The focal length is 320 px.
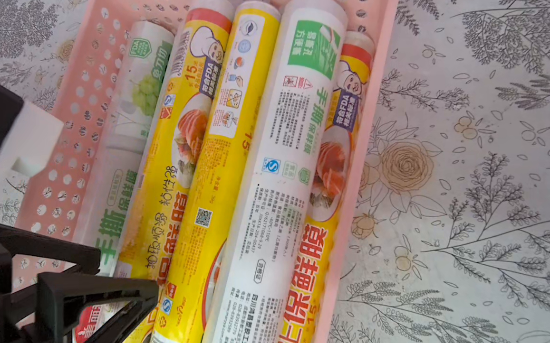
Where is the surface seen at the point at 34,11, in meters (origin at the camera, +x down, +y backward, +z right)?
(-0.207, -0.420, -0.333)

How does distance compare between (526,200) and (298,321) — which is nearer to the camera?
(298,321)

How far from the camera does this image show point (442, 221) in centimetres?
25.8

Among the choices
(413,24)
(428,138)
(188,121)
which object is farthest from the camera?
(413,24)

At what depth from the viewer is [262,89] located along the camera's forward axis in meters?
0.247

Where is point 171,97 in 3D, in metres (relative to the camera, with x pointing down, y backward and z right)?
(-0.056, -0.256, -0.085)

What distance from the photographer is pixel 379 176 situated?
0.906ft

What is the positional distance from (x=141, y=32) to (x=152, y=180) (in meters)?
0.149

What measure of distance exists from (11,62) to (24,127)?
37.5 cm

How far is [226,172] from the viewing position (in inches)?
9.22

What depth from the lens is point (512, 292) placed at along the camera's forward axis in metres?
0.239

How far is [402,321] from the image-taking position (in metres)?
0.246

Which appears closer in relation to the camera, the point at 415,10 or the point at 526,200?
the point at 526,200

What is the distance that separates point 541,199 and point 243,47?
0.239 metres

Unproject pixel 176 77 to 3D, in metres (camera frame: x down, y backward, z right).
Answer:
(-0.072, -0.260, -0.082)

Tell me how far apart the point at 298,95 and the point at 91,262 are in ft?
0.623

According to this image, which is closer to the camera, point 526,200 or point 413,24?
point 526,200

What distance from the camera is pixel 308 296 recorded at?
0.227m

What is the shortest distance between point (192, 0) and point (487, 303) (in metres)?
0.320

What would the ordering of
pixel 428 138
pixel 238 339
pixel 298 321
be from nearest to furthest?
1. pixel 238 339
2. pixel 298 321
3. pixel 428 138

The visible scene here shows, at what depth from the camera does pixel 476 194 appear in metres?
0.259

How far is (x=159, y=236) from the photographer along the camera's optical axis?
0.773ft

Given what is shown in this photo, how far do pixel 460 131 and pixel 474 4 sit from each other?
0.343ft
